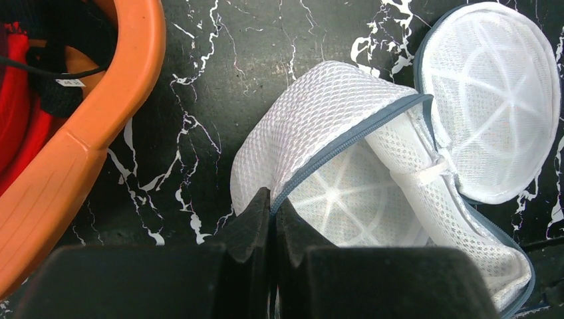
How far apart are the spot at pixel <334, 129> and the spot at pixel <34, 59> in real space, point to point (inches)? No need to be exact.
Around 6 inches

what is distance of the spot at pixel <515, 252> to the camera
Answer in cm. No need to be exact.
Around 16 centimetres

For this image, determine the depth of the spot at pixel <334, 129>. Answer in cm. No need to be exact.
Around 12 centimetres

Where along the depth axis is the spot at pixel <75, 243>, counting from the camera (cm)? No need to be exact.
Around 22 centimetres

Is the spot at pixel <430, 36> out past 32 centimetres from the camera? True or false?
False

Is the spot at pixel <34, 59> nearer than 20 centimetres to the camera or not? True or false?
True

